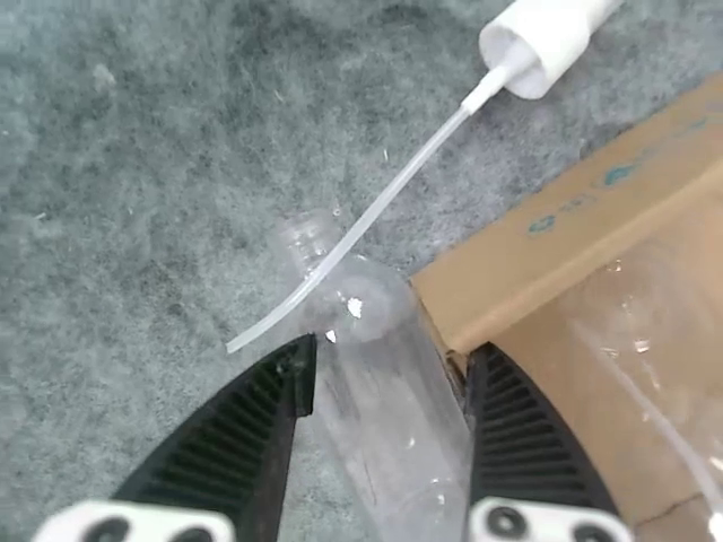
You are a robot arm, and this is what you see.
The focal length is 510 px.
**For the point at column 412, row 492 and the point at column 260, row 197, which is farther from the camera?**
The point at column 412, row 492

**Please tell me the depth of the point at column 354, row 267 as seen from the camera. Report lengths in cm.**
About 16.9 cm

**Need depth of the point at column 421, row 207 from the camera. Report lengths in cm.**
About 16.8 cm

**Can you tell if the point at column 616, row 27 is more than 20 cm away from the camera?**
No

**Distance, the point at column 616, row 27 to the point at column 421, row 207? Report lengths in cm.**
About 8.4 cm

**Farther one, the point at column 397, row 372 or the point at column 165, row 151?**
The point at column 397, row 372

